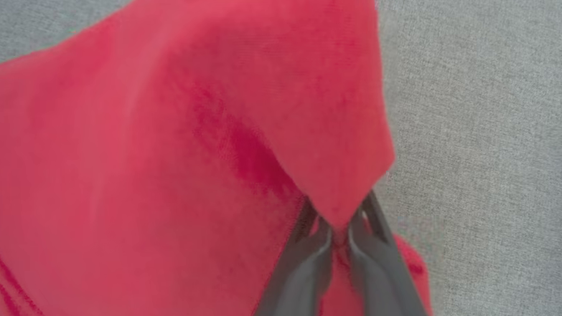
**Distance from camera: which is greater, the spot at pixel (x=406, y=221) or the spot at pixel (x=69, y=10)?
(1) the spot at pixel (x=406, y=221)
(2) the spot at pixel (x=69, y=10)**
2

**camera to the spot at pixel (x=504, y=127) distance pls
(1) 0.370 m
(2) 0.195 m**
2

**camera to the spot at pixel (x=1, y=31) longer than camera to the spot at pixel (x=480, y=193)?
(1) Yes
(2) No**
1

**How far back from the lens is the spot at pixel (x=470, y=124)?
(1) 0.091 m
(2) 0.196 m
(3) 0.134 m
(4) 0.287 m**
2

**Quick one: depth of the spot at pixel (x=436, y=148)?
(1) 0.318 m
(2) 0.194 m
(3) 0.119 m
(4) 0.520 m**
2

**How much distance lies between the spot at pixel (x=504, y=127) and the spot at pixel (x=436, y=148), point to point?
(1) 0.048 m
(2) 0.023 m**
1

